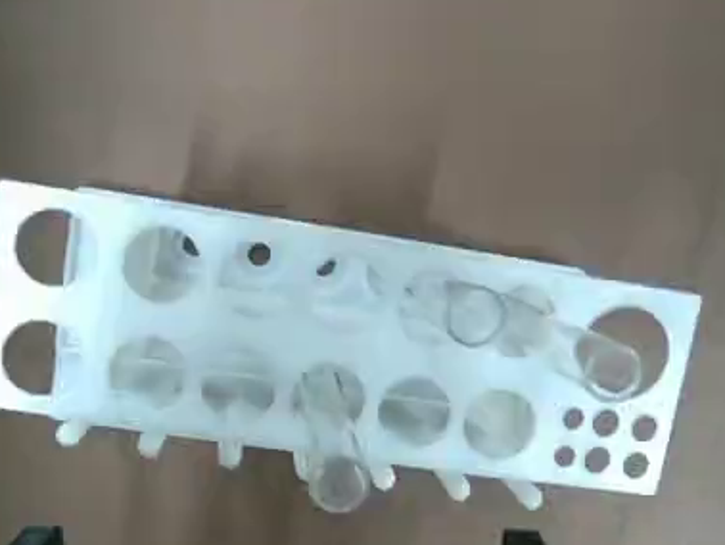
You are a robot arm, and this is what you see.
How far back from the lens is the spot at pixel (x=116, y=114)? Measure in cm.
30.0 cm.
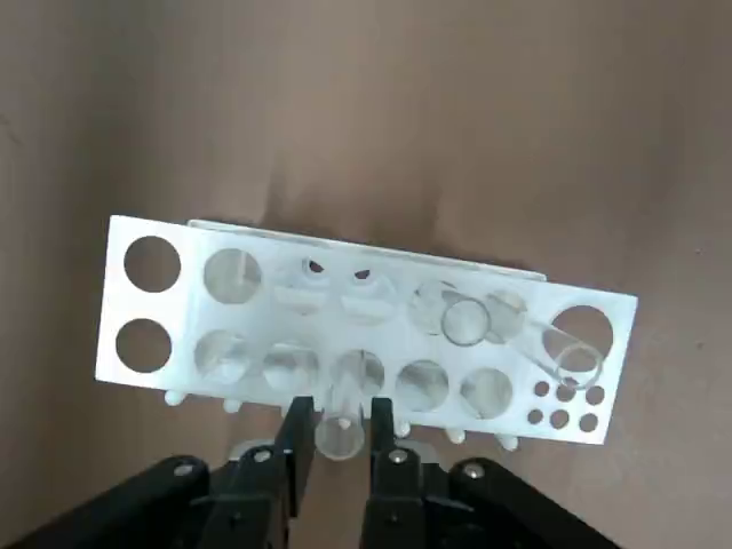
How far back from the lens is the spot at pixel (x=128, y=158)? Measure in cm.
25.7 cm.
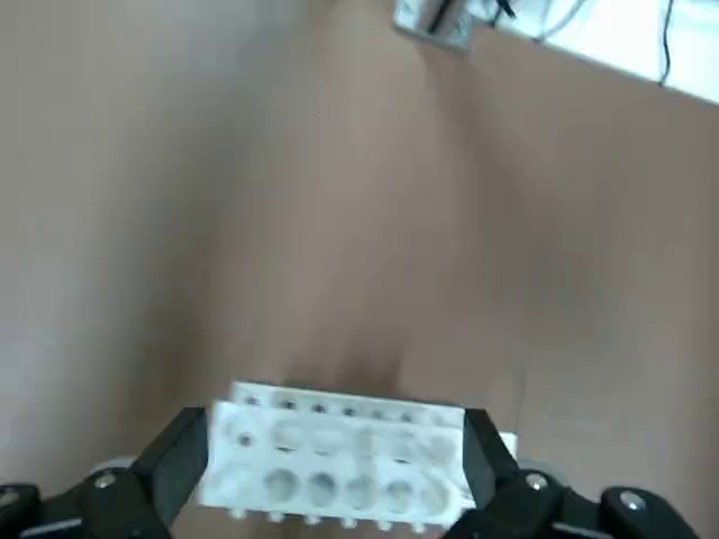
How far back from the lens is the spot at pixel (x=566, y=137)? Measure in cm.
46.2 cm.
